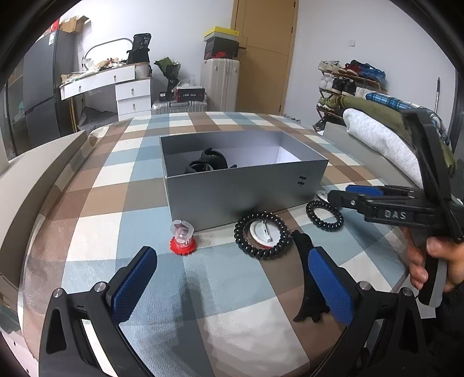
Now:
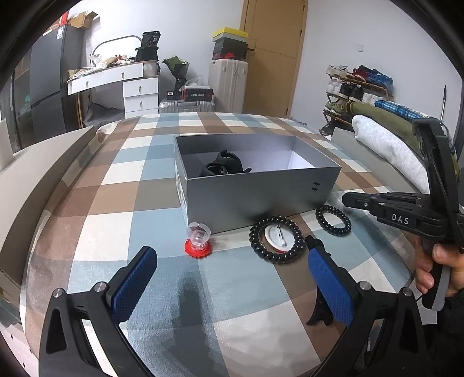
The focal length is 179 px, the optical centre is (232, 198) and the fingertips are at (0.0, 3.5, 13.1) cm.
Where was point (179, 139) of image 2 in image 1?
[163, 139]
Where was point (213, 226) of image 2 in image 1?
[198, 223]
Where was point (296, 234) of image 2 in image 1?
[281, 229]
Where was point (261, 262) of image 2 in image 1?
[246, 258]
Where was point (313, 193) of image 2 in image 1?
[300, 187]
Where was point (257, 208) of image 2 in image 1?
[244, 204]
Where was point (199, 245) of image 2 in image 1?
[183, 242]
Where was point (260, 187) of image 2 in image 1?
[246, 182]
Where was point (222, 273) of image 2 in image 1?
[207, 269]
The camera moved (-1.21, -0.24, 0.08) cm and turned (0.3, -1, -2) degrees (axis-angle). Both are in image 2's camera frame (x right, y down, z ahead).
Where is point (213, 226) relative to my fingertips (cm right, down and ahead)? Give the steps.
Same point in image 1: (198, 223)
Lens distortion: small
With the camera's turn undone = (198, 223) rotated by (-0.3, 1, 2) degrees = (200, 223)
Parallax in x = 200 - 213 = -13 px
Pixels from centre = 200 - 232 = -32 px
Depth = (focal length · move right - pixels from centre · move ahead) / parallax = (179 · (-1.21) - (-32) · 0.08) / (-13) = (-216.59 - (-2.56)) / (-13) = -214.03 / (-13) = 16.5 cm
Right of the camera = (x - centre x) · depth / focal length = (213 - 232) · 16.5 / 179 = -1.8 cm
Down from the camera = (y - centre y) · depth / focal length = (226 - 198) · 16.5 / 179 = 2.6 cm
From the fingertips = (right, down, depth) - fingertips = (-1.8, 2.6, 16.5) - (0.0, 3.5, 13.1) = (-1.8, -0.9, 3.4) cm
Would the fingertips close on that exact spot? no
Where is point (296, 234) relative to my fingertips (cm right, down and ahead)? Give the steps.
Same point in image 1: (281, 229)
Lens distortion: too large to triangulate
Depth ≈ 16.5 cm
Right of the camera ≈ 6.3 cm
Down from the camera ≈ 3.5 cm
From the fingertips = (right, down, depth) - fingertips = (6.3, 3.5, 16.5) - (0.0, 3.5, 13.1) = (6.3, 0.0, 3.4) cm
Would the fingertips close on that exact spot? no
